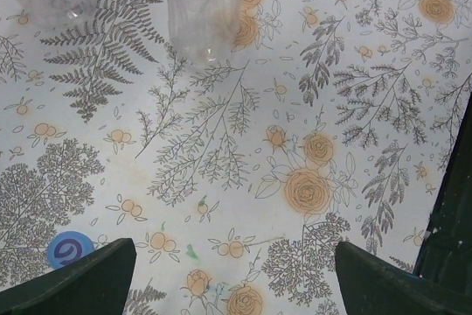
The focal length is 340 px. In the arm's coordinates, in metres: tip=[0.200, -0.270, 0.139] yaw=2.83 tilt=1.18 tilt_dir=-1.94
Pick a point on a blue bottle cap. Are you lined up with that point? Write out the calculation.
Blue bottle cap: pixel (67, 247)
Spot straight below the gripper: (214, 276)
Error right in the picture: about -0.107 m
Error up in the picture: about 0.017 m
Picture right, in the arm's axes = (cos(yaw), sin(yaw)) = (cos(2.83), sin(2.83)) = (-0.952, 0.307)
Picture up, in the arm's axes = (-sin(yaw), cos(yaw)) = (-0.307, -0.952)
Move = error right * picture right + error up * picture up = -0.107 * (-0.952, 0.307) + 0.017 * (-0.307, -0.952) = (0.097, -0.049) m
Target = tip + move = (0.200, -0.270) + (0.097, -0.049) = (0.297, -0.319) m
Length of the move = sqrt(0.097^2 + (-0.049)^2) = 0.109 m
Lined up (within 0.02 m)? 0.109 >= 0.02, so no
